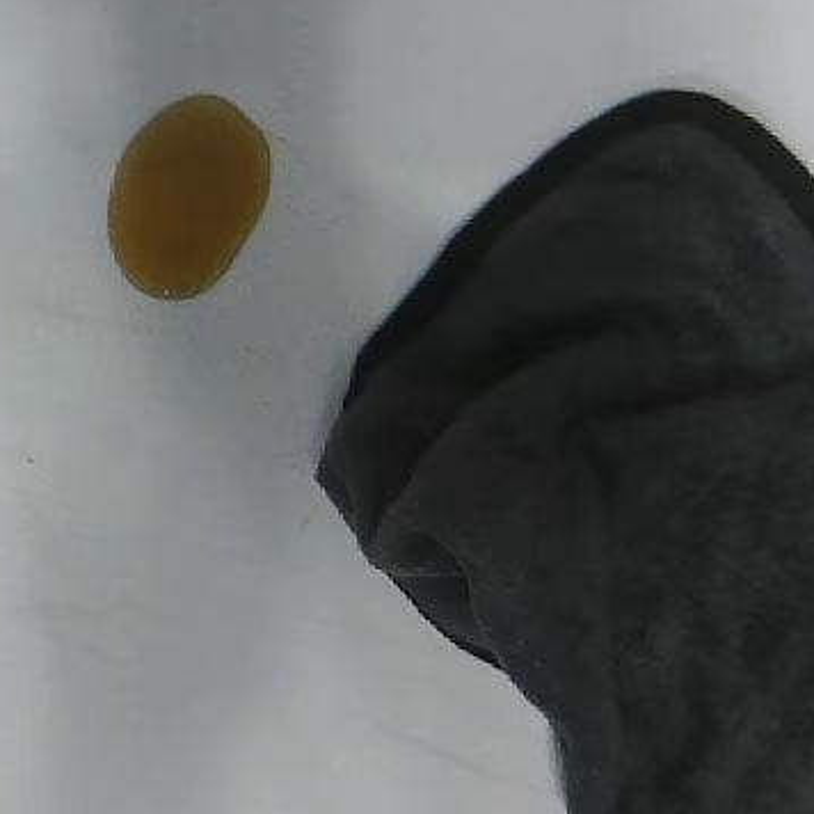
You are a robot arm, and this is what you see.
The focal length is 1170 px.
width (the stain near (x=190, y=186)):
4.2 cm
